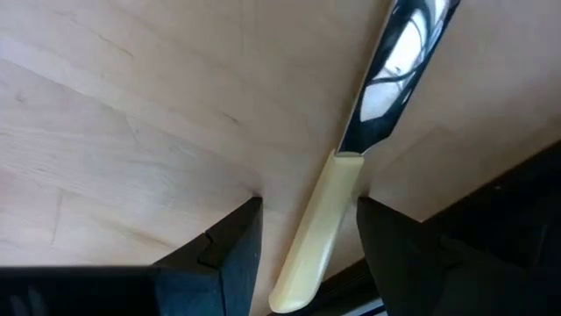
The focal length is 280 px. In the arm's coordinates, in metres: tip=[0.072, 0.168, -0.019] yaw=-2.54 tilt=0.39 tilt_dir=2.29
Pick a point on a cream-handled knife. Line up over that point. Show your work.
Cream-handled knife: pixel (329, 211)
Where the gripper would land: (309, 207)
Error right in the image ≈ 0.006 m
Error up in the image ≈ 0.004 m
Image right, in the arm's axes = (cos(yaw), sin(yaw)) = (cos(-2.54), sin(-2.54)) = (-0.824, -0.566)
Image up, in the arm's axes = (-sin(yaw), cos(yaw)) = (0.566, -0.824)
Move = error right × image right + error up × image up = 0.006 × (-0.824, -0.566) + 0.004 × (0.566, -0.824) = (-0.003, -0.007) m
New position = tip + move = (0.072, 0.168) + (-0.003, -0.007) = (0.069, 0.161) m
Length of the move = √((-0.003)² + (-0.007)²) = 0.008 m
Lined up before the move (within 0.02 m)? 0.008 < 0.02, so yes
